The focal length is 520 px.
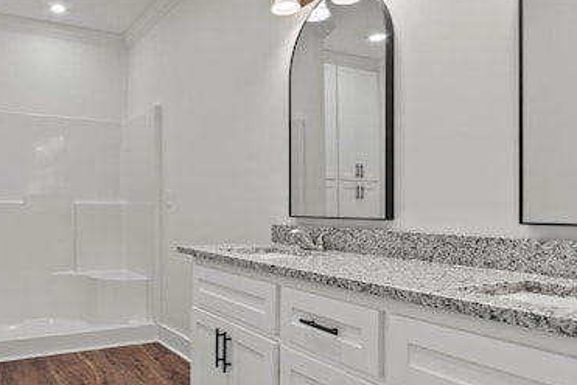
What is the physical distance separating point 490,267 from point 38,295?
11.4ft

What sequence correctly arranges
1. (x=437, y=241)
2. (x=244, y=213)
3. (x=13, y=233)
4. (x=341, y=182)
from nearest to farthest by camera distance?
(x=437, y=241), (x=341, y=182), (x=244, y=213), (x=13, y=233)

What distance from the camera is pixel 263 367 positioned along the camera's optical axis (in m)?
1.73

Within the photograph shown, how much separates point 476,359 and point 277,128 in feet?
5.66

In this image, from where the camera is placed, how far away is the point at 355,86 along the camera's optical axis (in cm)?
220

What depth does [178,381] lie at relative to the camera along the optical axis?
2.99 m

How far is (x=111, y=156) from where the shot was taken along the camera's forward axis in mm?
4361

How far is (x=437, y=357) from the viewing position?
1.19 m

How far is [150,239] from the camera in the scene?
12.8 ft

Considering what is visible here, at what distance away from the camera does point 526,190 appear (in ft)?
5.27

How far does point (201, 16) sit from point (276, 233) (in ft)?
5.36

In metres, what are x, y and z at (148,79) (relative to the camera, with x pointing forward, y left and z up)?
(4.16, 1.16, 0.93)

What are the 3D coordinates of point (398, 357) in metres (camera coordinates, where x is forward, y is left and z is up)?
(1.27, -0.25, -0.39)

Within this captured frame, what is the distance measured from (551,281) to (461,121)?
23.2 inches

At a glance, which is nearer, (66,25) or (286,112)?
(286,112)

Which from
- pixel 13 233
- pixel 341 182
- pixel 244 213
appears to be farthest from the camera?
pixel 13 233

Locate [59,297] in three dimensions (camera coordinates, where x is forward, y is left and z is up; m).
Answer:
(3.95, 1.85, -0.85)

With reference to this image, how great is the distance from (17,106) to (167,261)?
6.18 ft

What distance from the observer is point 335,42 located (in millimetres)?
2281

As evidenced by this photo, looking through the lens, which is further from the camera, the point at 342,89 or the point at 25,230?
the point at 25,230

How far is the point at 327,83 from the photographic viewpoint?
233 cm

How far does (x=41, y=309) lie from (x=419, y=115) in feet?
11.0

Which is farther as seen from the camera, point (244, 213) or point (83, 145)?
point (83, 145)
